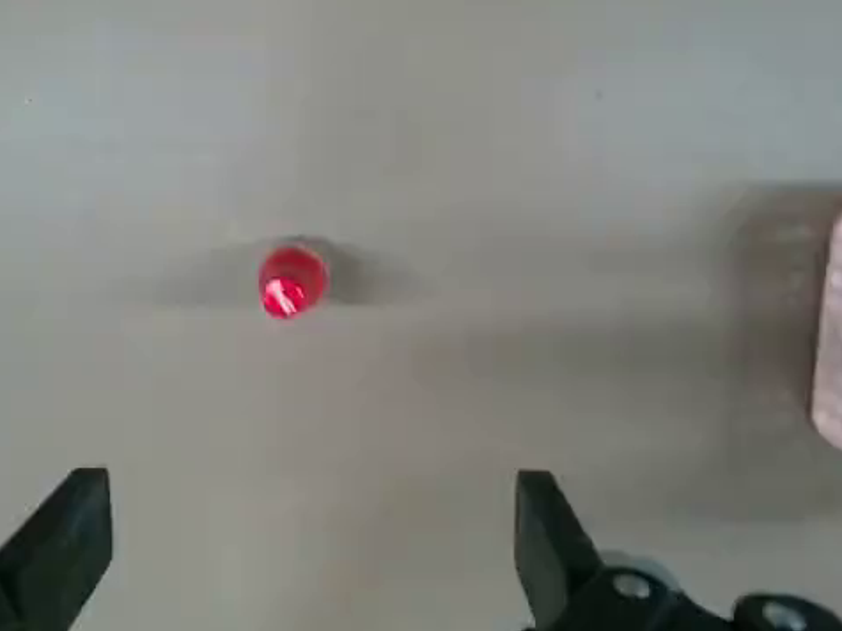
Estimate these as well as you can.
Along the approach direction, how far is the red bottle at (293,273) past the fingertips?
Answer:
About 35.5cm, forward only.
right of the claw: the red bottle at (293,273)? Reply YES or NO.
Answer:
NO
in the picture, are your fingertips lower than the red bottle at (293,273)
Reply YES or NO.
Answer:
YES.
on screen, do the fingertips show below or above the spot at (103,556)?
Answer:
In the picture, the fingertips are above the spot at (103,556).
